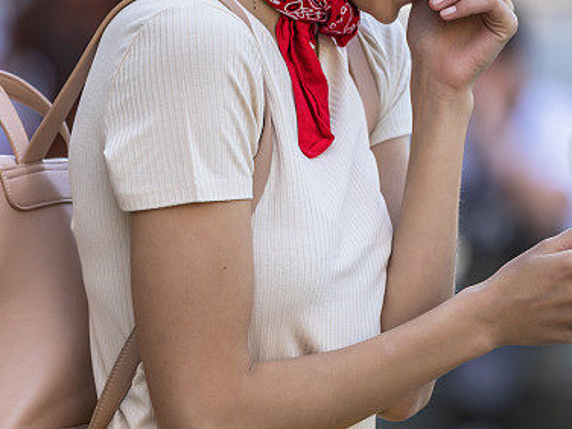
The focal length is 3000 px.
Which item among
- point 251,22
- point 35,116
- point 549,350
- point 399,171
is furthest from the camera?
point 35,116

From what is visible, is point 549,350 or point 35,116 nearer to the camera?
point 549,350

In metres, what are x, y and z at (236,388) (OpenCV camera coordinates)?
(-0.05, 0.18, 3.16)

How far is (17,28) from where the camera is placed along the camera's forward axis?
1118 centimetres

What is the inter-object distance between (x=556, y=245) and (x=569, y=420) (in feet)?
15.3

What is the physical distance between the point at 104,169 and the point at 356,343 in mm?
340

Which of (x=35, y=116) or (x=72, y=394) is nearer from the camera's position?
(x=72, y=394)

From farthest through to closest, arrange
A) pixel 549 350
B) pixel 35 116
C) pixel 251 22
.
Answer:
1. pixel 35 116
2. pixel 549 350
3. pixel 251 22

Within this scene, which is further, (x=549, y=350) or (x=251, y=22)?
(x=549, y=350)

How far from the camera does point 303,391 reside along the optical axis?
320 centimetres

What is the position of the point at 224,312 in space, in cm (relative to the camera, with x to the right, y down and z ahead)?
(-6, 10, 311)

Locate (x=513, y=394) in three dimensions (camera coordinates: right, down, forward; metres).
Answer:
(0.60, 0.47, 7.87)

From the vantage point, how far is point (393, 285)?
3.56 metres

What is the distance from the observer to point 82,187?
10.9 feet

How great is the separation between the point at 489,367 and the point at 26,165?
4.34 m

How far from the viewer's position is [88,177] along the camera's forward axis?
10.8ft

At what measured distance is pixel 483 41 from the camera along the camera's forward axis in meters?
3.62

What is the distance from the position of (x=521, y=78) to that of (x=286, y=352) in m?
4.81

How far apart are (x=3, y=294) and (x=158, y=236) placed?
42cm

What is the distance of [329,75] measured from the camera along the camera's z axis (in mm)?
3515

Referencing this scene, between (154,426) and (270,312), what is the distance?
196 millimetres

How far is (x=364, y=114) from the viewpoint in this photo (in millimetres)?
3625

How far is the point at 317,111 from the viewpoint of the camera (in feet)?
11.0
